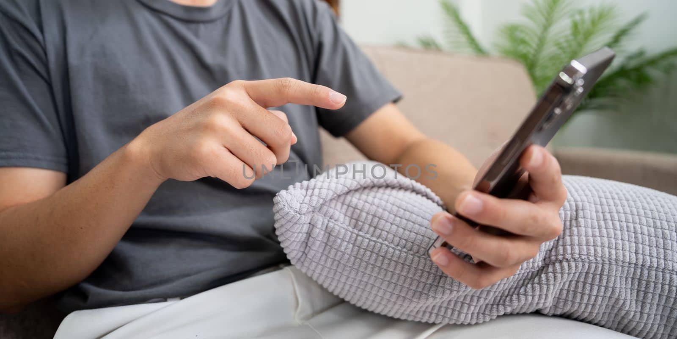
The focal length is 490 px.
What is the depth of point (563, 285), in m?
0.355
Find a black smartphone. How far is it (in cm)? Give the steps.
Location: (538, 129)
Edge pixels: (430, 251), (604, 47)
Size in pixels = sqrt((604 - 430)^2 + (251 - 47)^2) = 268 px
Actual size ≈ 15.0 cm
Distance from the camera = focal length * actual size / size in pixels = 490 * 15.0 / 268 = 27.4 cm
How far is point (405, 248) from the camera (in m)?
0.359
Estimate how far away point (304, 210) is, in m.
0.353
